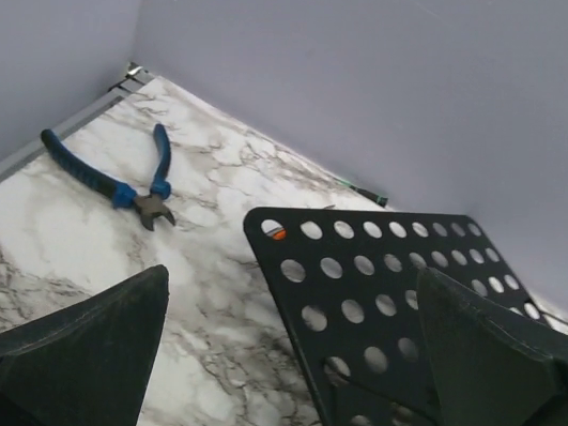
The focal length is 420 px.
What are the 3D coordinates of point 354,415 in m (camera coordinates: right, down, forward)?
(0.048, 0.139, 0.281)

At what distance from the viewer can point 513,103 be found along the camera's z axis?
0.482 metres

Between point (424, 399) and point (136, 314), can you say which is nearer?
point (136, 314)

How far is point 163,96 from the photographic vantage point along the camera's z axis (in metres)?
0.550

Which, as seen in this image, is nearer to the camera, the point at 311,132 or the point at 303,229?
the point at 303,229

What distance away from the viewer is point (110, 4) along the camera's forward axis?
1.565ft

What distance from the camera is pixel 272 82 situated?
555 mm

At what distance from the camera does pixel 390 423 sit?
29.1 cm

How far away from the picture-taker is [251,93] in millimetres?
573

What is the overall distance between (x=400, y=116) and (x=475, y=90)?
93mm

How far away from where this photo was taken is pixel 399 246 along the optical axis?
1.459ft

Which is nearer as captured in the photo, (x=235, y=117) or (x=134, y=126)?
(x=134, y=126)

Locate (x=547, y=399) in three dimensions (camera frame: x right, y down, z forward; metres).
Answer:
(0.043, 0.030, 0.064)

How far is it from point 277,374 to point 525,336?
0.310m

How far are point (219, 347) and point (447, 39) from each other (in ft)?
1.331

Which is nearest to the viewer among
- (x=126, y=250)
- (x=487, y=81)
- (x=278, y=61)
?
(x=126, y=250)

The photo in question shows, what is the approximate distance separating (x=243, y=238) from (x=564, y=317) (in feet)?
1.725

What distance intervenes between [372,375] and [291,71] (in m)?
0.383

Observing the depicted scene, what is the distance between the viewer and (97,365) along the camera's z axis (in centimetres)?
10.2

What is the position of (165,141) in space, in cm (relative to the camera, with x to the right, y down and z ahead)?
(-13.0, -7.8, 47.2)

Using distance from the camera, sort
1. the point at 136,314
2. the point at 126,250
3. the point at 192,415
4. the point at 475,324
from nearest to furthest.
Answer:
1. the point at 475,324
2. the point at 136,314
3. the point at 192,415
4. the point at 126,250

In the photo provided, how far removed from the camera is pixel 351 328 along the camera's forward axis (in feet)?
1.084

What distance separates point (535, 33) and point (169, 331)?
0.473 metres
